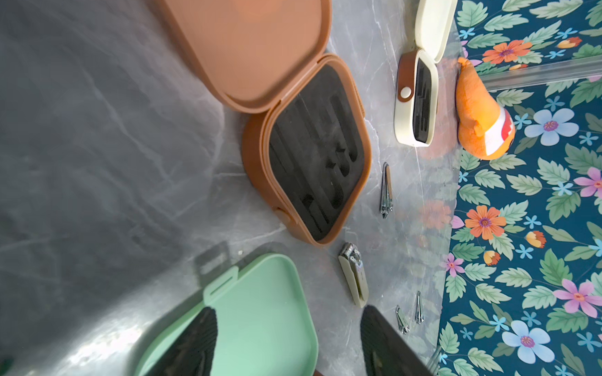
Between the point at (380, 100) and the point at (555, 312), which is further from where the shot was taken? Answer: The point at (555, 312).
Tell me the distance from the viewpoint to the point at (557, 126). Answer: Approximately 581 mm.
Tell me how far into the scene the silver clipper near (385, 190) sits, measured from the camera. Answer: Approximately 285 mm.
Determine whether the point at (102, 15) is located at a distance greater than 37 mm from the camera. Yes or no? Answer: Yes.
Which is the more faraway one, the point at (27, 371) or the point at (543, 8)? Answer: The point at (543, 8).
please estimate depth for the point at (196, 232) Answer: Approximately 118 mm.
